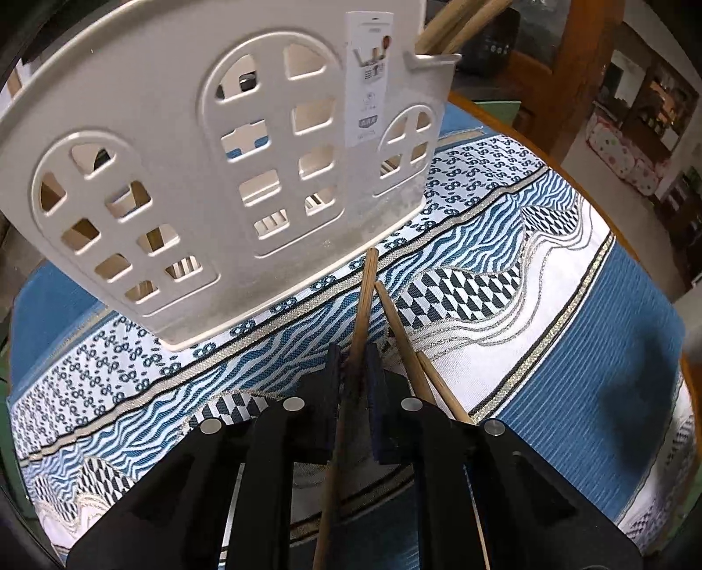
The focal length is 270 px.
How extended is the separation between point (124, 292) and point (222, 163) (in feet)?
0.202

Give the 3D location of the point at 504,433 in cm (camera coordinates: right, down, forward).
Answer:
(4.4, 4.3, 6.1)

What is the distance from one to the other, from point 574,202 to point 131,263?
0.320 m

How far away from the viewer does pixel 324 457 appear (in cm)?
6.5

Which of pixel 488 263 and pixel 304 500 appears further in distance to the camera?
pixel 488 263

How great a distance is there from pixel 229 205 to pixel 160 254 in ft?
0.096

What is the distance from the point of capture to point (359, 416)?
0.370ft

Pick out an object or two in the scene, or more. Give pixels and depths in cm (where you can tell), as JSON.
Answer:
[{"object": "patterned blue placemat", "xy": [592, 386]}, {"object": "dark wooden chopstick", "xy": [366, 289], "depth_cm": 14.2}, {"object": "white plastic utensil holder", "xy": [210, 184], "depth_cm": 6.6}]

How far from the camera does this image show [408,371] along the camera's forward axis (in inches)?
4.69

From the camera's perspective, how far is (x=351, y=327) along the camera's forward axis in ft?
0.439

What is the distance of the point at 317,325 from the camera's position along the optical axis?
0.134m

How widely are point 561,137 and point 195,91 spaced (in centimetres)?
90.8

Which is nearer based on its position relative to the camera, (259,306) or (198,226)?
(198,226)

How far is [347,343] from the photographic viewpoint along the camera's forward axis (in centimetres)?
13.0

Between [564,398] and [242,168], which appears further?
[564,398]

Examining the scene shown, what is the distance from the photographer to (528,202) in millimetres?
185

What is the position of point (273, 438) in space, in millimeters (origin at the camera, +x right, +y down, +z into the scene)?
(-22, 42, 62)

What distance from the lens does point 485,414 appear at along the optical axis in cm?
11.2
